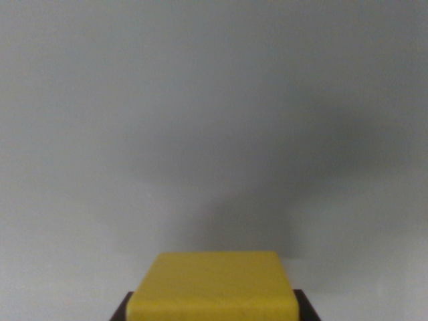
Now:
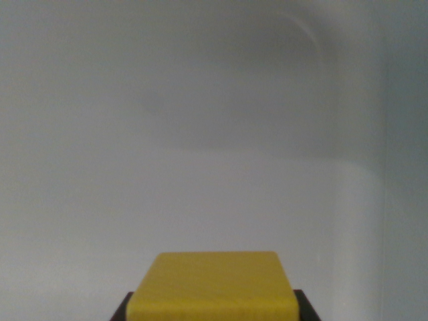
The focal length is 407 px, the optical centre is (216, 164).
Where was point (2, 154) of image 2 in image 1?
out of view
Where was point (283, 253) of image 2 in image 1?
[323, 280]
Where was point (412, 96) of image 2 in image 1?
out of view
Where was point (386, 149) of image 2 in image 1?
out of view
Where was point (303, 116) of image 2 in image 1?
[359, 52]
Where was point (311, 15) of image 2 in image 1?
out of view
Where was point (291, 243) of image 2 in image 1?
[335, 265]
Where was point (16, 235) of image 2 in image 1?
out of view
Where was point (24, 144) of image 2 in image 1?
out of view
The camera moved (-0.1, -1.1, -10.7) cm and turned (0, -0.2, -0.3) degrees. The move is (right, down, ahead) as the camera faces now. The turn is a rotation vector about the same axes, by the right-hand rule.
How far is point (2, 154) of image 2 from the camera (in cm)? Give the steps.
In image 1: out of view, so can't triangulate
Depth by eye ≈ 27.6 cm
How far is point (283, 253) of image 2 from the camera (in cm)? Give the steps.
In image 1: (323, 280)
Lens distortion: small
Without the rotation = (323, 280) rotated by (0, 0.2, 0.3) degrees = (324, 281)
Disparity in x = 324 − 283 = 41 px
Pixels from centre = 324 − 216 = 108 px
Depth = (focal length × move right − pixels from centre × move ahead) / disparity = (407 × (-0.1) − 108 × (-10.7)) / 41 = (-40.7 − (-1155.6)) / 41 = 1114.9 / 41 = 27.2 cm
